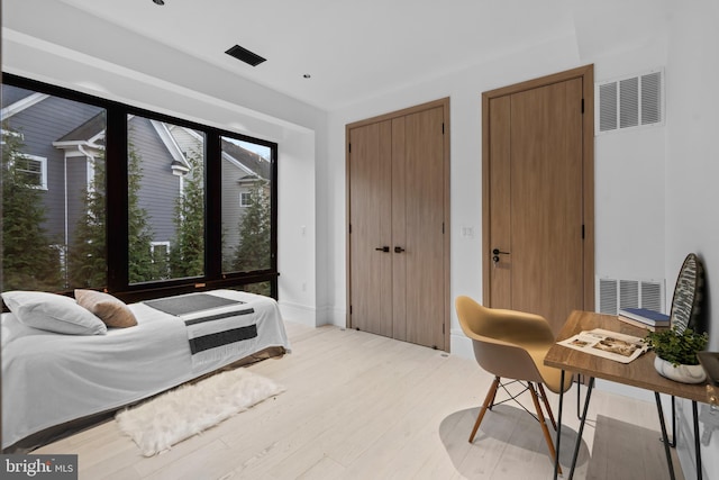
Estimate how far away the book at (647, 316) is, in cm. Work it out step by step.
Opposite edges: (619, 309), (670, 322)
Real span ≈ 28.2 cm
Apparent span = √((670 − 619)² + (322 − 309)²) = 53 px
Focal length ≈ 370 px
Distance = focal length × real span ÷ apparent span = 370 × 28.2 ÷ 53 = 196.9 cm
